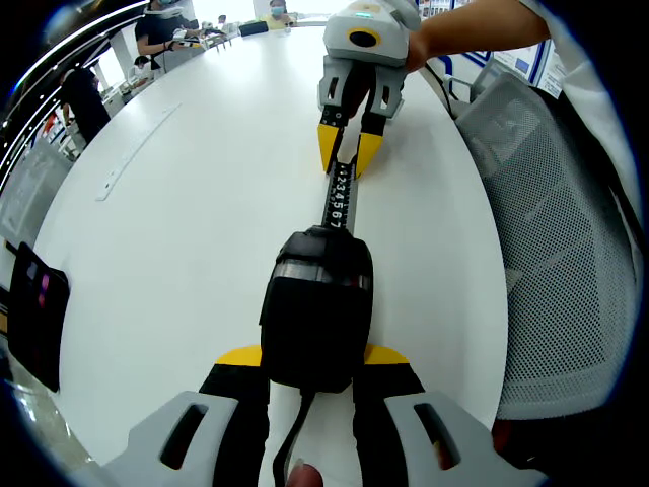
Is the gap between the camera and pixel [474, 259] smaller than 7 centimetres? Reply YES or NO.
NO
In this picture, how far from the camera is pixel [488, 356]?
13.4 centimetres
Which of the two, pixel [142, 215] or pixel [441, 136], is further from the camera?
Pixel [441, 136]
